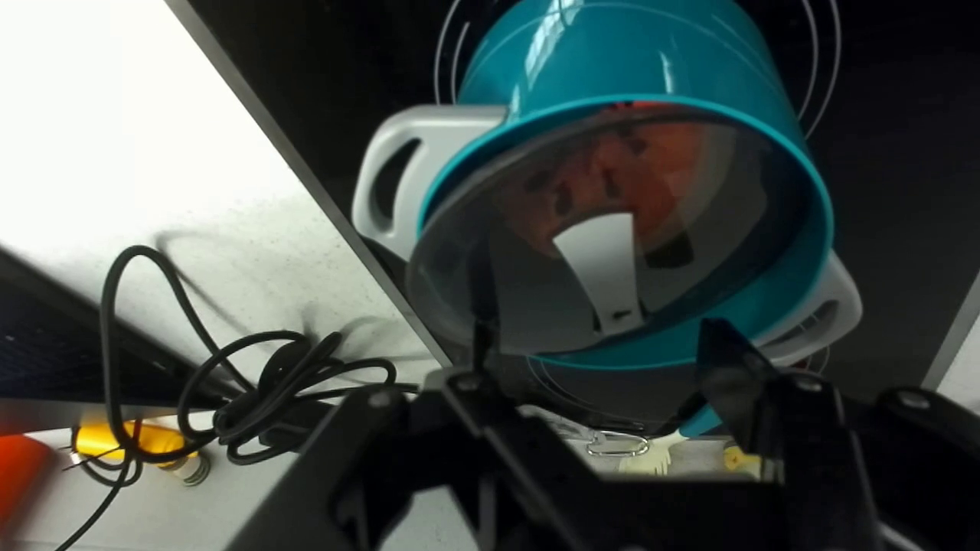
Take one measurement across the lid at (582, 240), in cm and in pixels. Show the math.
Real size ~ 10.6 cm
Opposite edges: (416, 310), (789, 154)
Size in the image = sqrt((789 - 416)**2 + (310 - 154)**2) = 404 px
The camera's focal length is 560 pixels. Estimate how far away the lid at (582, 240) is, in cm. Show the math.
Depth = focal length * real size / size in the image = 560 * 10.6 / 404 = 14.7 cm
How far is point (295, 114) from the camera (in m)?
0.232
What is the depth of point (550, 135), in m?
0.122
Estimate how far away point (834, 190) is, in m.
0.232
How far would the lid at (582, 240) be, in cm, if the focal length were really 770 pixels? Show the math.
Depth = focal length * real size / size in the image = 770 * 10.6 / 404 = 20.2 cm
